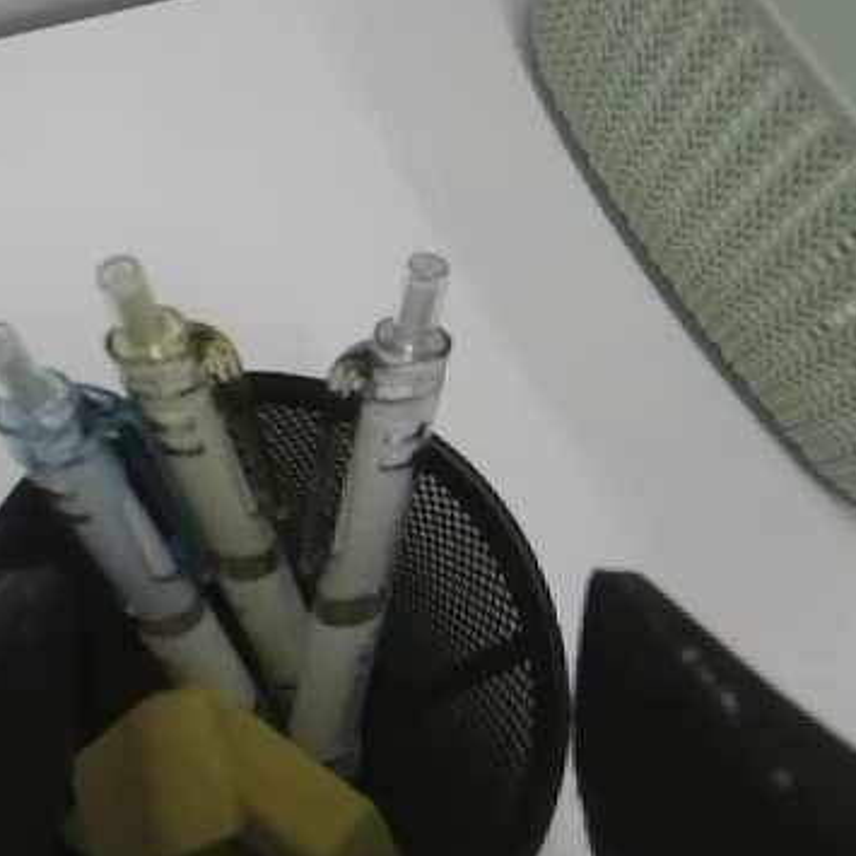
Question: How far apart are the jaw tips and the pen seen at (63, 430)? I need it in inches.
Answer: Close to 1.7 in.

